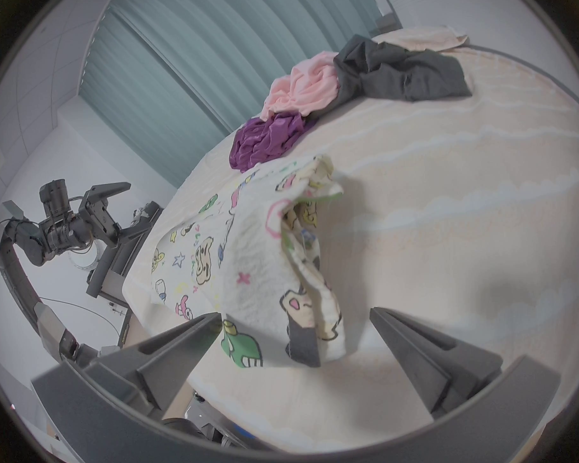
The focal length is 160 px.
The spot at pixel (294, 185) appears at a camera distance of 9.7 centimeters.
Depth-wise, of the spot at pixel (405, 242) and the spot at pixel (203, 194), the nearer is the spot at pixel (405, 242).
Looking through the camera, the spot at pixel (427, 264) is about 7.8 centimeters away.
